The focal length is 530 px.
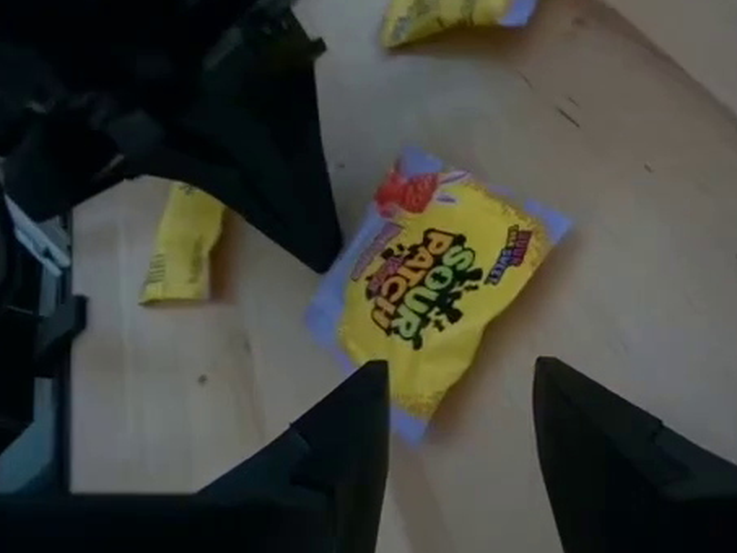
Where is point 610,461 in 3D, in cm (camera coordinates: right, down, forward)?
(3.2, 2.4, 6.7)

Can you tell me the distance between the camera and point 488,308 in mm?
153

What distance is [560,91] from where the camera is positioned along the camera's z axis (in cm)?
16.8

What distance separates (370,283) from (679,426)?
10.5cm

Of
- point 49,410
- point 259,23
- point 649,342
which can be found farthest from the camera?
point 49,410

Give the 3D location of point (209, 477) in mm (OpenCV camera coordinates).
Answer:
(-65, 83, 220)

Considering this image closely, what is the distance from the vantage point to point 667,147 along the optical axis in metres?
0.14

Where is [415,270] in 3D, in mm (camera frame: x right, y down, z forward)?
(16, -2, 176)

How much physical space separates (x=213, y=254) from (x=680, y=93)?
0.693ft

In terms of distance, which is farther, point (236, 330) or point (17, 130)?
point (236, 330)

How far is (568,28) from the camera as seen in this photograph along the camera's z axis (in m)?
0.17

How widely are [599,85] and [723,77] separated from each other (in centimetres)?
3.4

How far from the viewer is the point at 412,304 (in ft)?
0.56

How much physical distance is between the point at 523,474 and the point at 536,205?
79 mm

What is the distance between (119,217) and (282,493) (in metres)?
0.34

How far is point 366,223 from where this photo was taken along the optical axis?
20.1cm

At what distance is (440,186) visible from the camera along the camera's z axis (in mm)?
183

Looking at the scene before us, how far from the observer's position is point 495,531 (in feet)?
0.45

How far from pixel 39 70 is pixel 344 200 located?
0.11 meters

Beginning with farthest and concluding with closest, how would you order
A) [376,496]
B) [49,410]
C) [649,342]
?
[49,410] → [649,342] → [376,496]

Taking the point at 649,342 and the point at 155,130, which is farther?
the point at 155,130

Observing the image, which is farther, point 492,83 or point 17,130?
point 492,83

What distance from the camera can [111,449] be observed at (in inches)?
10.88
